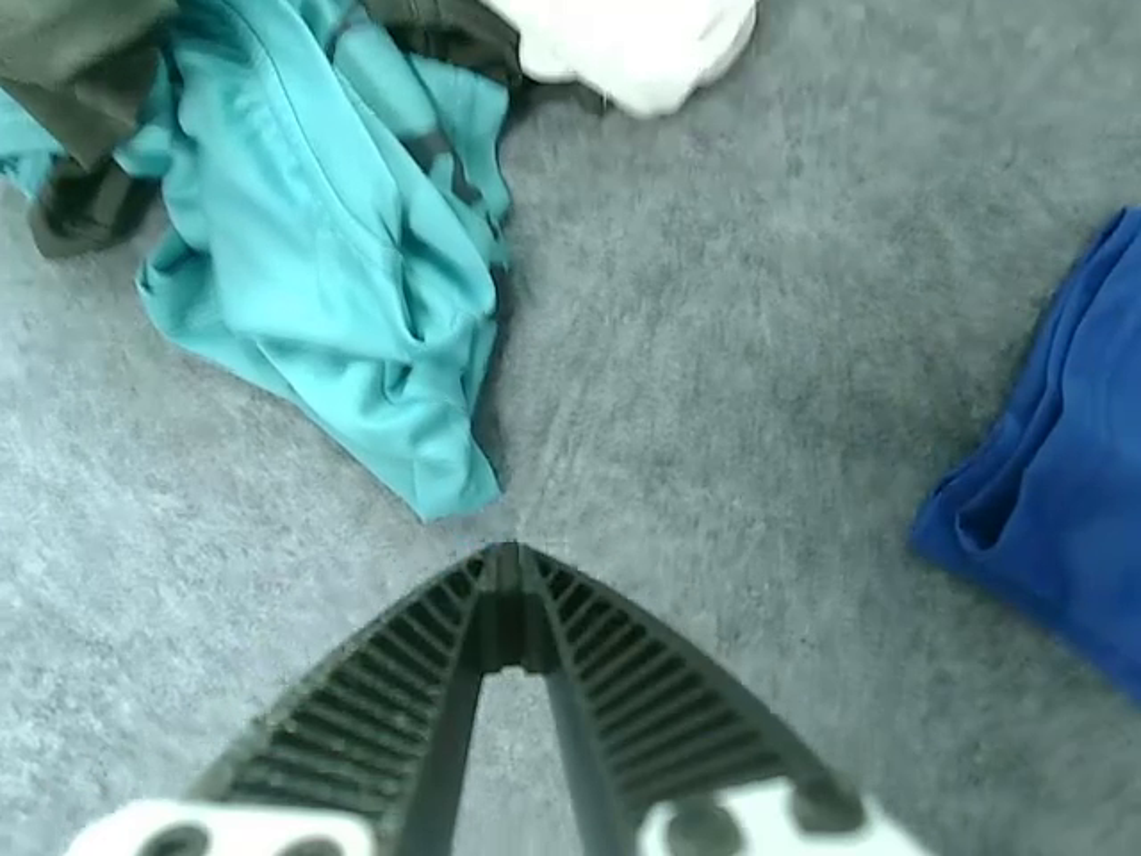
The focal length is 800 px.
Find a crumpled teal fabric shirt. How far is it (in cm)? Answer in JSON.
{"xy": [339, 270], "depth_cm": 25.4}
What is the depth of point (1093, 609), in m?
0.249
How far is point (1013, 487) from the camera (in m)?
0.262
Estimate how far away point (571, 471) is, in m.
0.285
